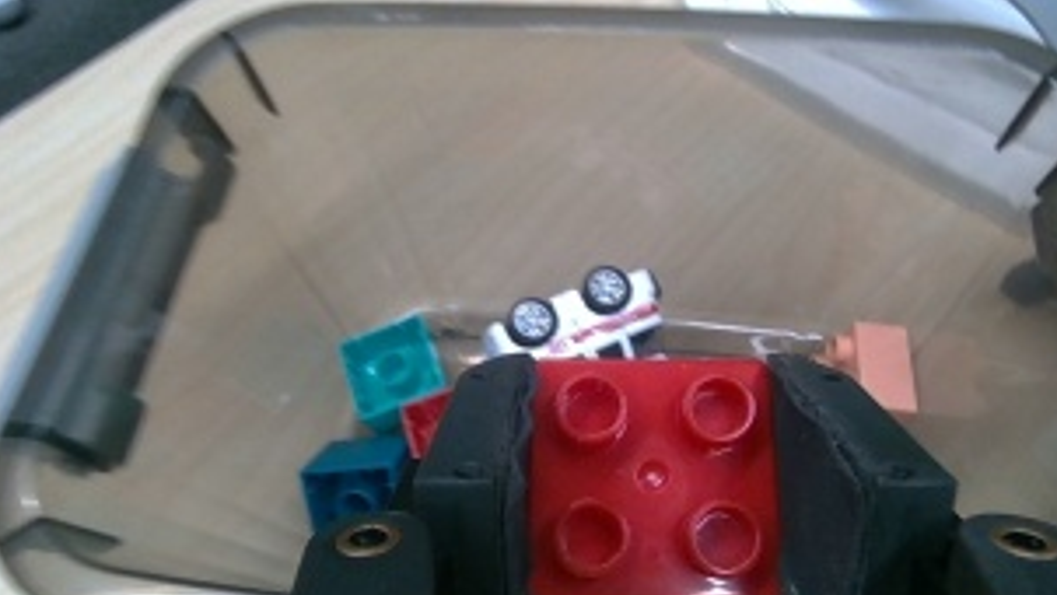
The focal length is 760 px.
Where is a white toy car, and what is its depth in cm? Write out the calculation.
Pixel: (582, 323)
Endpoints: (512, 311), (659, 311)
Size in the image = 659 - 512 = 147 px
Real size ≈ 5.0 cm
Distance = focal length × real size / size in the image = 760 × 5.0 / 147 = 25.9 cm
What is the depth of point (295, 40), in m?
0.206
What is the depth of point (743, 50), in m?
0.199
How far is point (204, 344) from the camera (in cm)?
20.8
